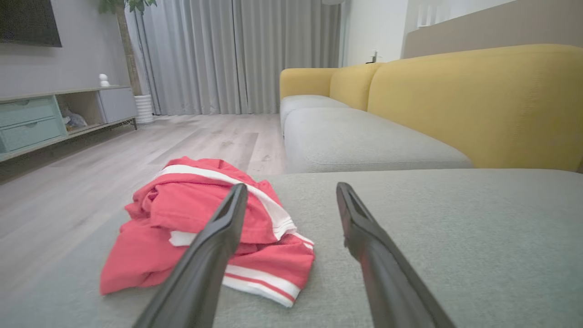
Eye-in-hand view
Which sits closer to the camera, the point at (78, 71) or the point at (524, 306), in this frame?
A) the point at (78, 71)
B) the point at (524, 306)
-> B
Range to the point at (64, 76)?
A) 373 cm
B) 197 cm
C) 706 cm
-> B
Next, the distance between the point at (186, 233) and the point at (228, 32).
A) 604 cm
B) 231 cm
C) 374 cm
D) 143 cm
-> C
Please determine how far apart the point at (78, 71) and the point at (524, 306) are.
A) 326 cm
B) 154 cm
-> A
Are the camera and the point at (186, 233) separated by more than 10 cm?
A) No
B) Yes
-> B
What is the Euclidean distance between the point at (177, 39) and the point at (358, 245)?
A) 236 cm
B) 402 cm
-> B
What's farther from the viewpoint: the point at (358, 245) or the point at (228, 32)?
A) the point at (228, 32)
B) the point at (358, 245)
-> A
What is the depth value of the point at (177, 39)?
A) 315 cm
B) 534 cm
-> A
